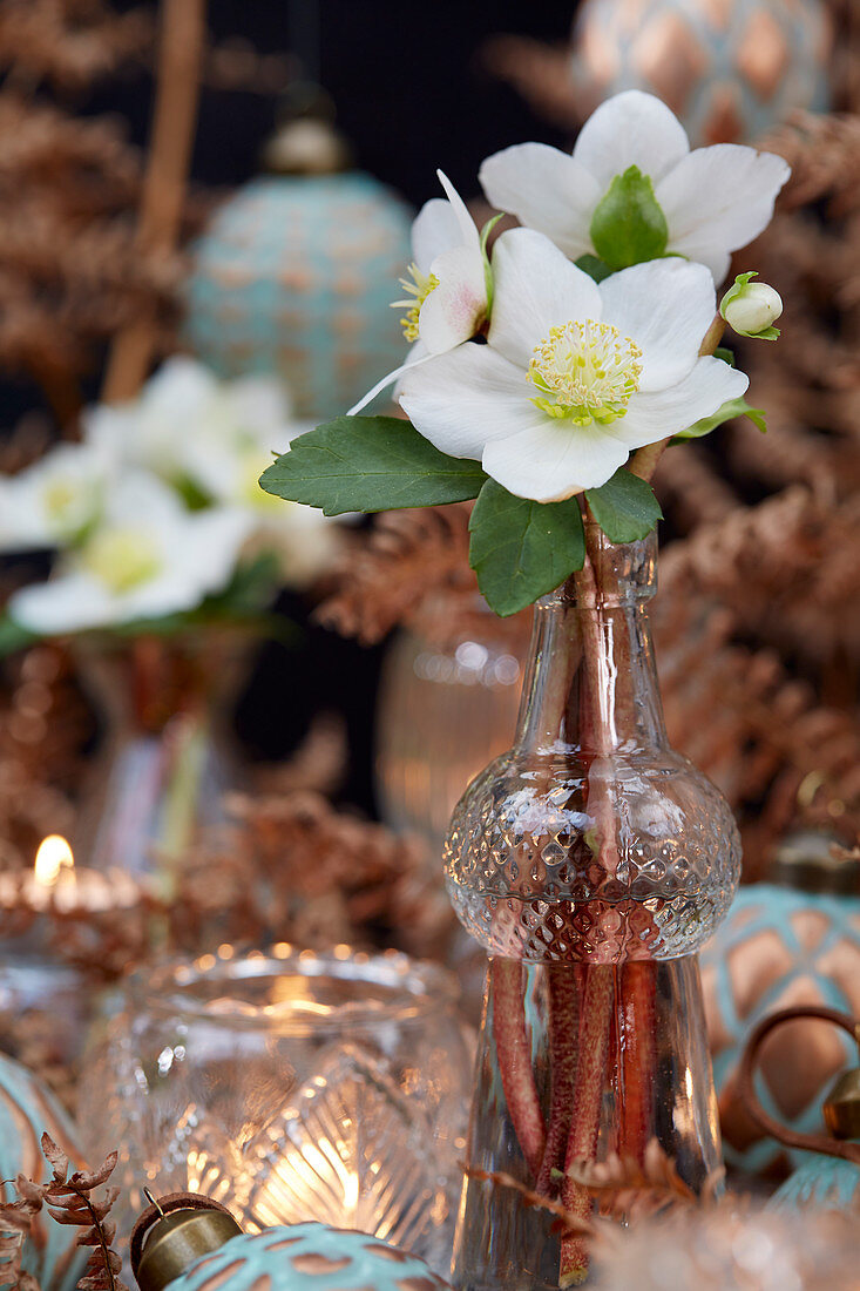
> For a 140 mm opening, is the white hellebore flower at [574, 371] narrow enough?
yep
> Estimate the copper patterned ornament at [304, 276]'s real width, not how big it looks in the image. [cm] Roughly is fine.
7 cm
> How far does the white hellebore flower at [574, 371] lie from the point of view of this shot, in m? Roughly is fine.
0.39 m
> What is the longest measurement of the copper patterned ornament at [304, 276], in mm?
104 mm
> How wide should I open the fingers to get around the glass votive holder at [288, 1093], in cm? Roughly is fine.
8 cm
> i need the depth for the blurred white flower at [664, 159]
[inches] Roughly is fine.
16 in
